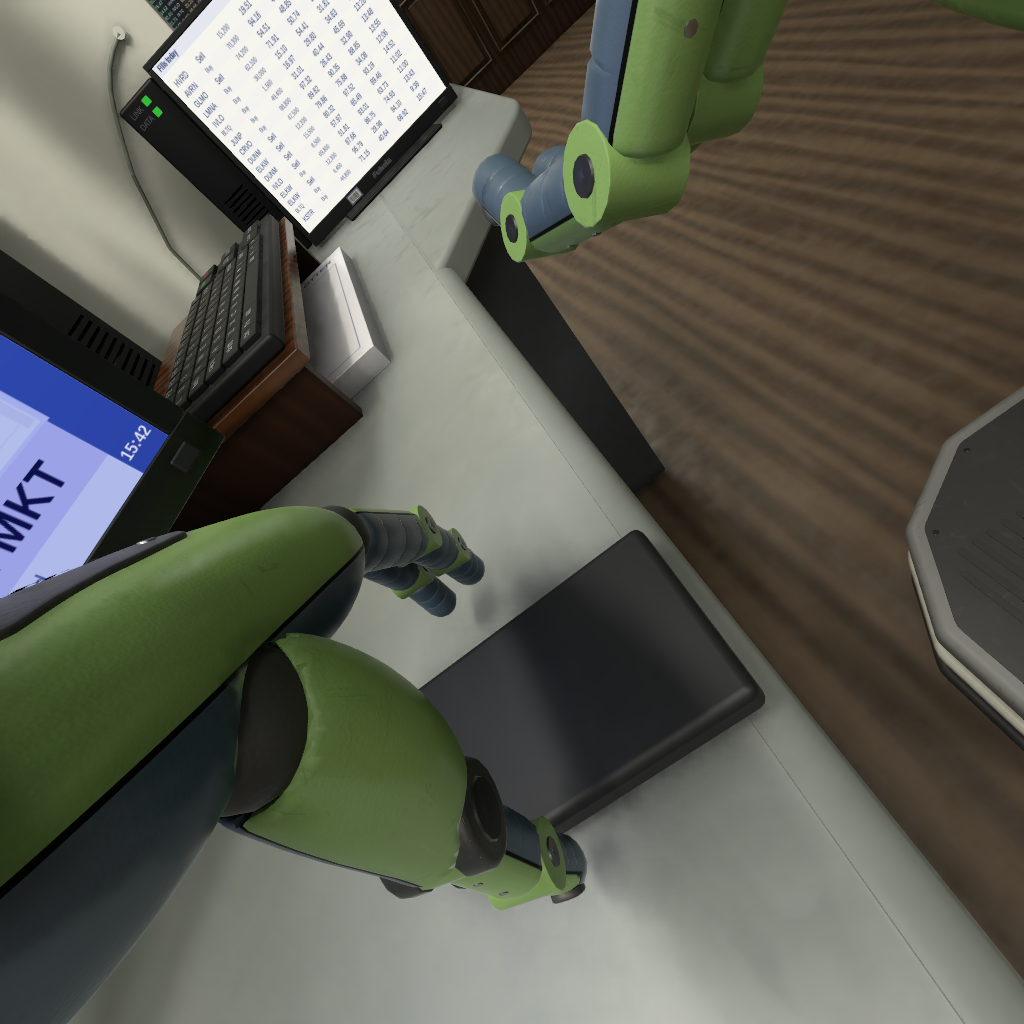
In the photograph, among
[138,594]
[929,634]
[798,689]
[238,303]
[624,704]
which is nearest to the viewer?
[138,594]

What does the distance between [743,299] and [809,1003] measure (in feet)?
5.823

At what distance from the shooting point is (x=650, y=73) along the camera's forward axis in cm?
8.0

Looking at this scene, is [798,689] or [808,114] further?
[808,114]

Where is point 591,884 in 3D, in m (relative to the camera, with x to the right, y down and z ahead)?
(0.026, 0.121, 0.181)

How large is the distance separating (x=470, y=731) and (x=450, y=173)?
25.32 inches

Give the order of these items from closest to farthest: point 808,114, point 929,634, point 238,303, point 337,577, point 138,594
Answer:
point 138,594 < point 337,577 < point 238,303 < point 929,634 < point 808,114

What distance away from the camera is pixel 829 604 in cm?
108.5

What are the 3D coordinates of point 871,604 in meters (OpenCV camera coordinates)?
(0.673, 0.173, 1.044)

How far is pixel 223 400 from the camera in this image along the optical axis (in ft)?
1.369

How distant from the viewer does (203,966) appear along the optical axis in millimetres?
256

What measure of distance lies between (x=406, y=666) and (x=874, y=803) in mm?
198

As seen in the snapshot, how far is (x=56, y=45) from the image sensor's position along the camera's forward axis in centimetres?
74.1

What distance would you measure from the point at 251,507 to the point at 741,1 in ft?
1.533

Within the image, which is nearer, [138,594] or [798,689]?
[138,594]

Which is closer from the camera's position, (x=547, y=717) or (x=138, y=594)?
(x=138, y=594)

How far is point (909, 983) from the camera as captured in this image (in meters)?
0.132

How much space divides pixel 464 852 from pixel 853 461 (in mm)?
1338

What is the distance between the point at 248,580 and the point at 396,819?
0.043 m

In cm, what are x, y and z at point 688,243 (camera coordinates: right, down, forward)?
(60.7, -92.3, 191.6)

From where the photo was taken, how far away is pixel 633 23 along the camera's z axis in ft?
0.251

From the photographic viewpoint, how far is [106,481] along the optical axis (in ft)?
0.815

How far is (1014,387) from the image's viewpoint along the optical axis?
109.4 centimetres
